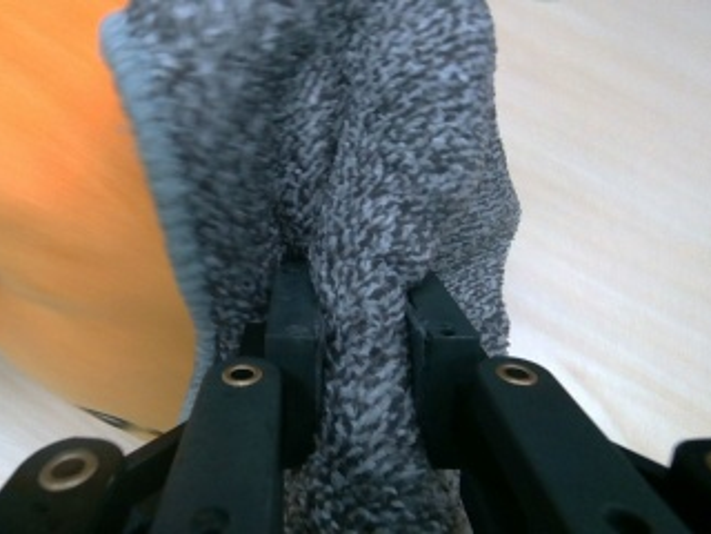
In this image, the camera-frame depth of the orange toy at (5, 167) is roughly 10 cm.
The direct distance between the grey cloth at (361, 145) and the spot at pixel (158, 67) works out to 4 cm.
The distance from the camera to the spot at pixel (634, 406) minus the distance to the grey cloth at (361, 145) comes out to 13 cm.
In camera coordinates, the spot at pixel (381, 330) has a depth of 8 cm.
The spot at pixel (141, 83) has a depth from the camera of 7 cm.
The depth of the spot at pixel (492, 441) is 6 cm.
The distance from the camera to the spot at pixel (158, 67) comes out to 7 cm.
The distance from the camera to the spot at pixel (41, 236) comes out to 10 cm.
